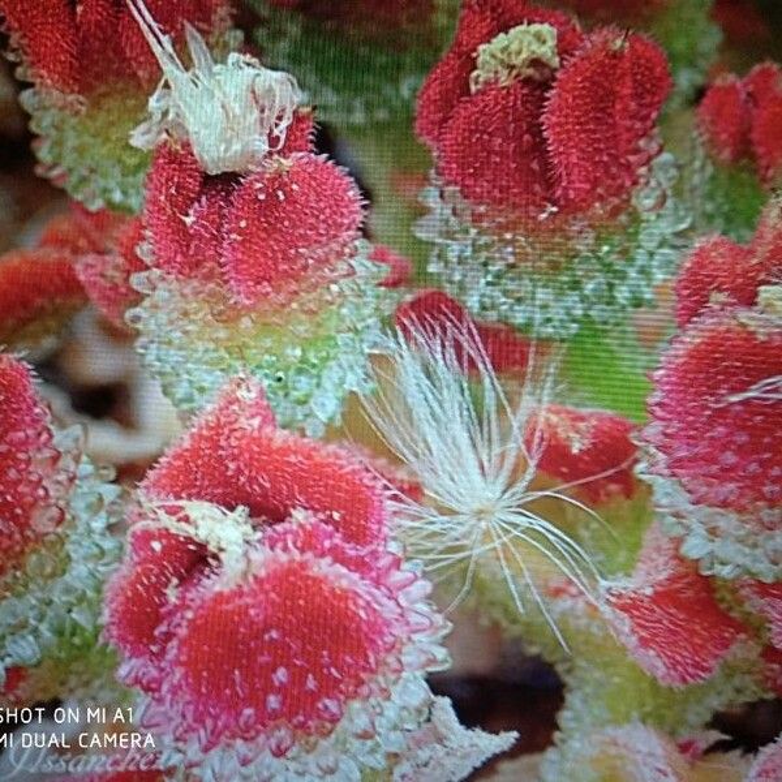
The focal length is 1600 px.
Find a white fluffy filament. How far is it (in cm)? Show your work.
Position in the image: (472, 465)
Edges: (409, 327), (563, 645)
Apparent size = √((563 − 409)² + (645 − 327)²) = 353 px
Real size ≈ 1.7 cm
Depth = focal length × real size ÷ apparent size = 1600 × 1.7 ÷ 353 = 7.7 cm
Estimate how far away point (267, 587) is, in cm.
7.6
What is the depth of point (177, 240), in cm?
8.0
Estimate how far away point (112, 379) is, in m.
0.08
